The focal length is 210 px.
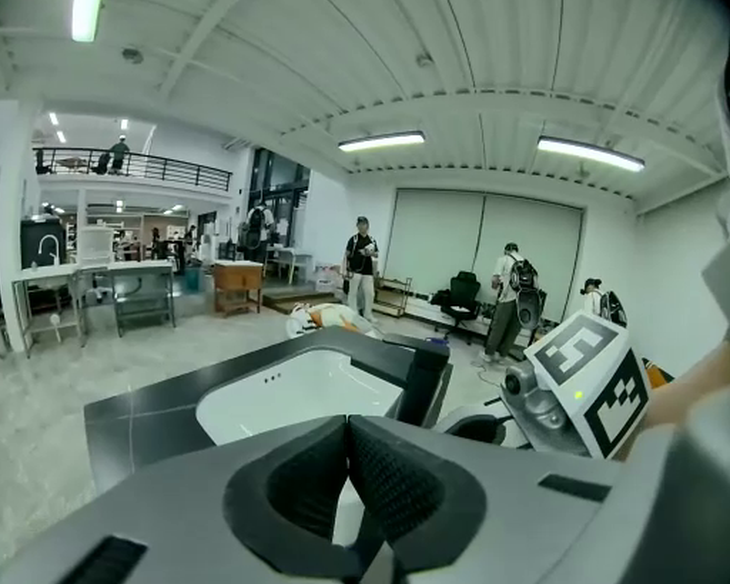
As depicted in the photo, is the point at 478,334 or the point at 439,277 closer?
the point at 478,334

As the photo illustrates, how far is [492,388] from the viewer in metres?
2.295

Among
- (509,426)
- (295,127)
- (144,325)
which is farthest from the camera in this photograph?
(295,127)

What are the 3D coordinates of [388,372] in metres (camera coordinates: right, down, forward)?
(0.040, 0.131, 0.336)

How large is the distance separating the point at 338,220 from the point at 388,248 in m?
1.447

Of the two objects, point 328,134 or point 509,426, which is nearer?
point 509,426

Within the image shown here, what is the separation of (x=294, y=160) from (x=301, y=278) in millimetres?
2829

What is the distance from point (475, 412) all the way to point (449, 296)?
4.252 m

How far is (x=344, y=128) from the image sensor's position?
3045mm

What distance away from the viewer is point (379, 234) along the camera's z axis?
484.2 cm

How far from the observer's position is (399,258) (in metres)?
4.833

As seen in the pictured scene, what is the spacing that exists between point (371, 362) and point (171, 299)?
2.950 meters

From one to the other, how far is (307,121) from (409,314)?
4.020 meters

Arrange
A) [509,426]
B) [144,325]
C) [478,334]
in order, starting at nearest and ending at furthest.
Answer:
[509,426]
[144,325]
[478,334]

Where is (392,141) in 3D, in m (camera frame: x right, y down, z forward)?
(0.406, -2.066, 2.686)

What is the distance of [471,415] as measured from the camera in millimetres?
167

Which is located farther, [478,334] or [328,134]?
[478,334]

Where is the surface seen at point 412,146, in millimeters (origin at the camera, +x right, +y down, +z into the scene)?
(860, -2558, 3427)

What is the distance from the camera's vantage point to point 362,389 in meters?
0.562

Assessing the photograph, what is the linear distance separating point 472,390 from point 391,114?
3661 mm

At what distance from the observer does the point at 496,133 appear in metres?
2.477

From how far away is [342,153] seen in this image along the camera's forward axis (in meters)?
3.992

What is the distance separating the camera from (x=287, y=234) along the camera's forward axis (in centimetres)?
573.4
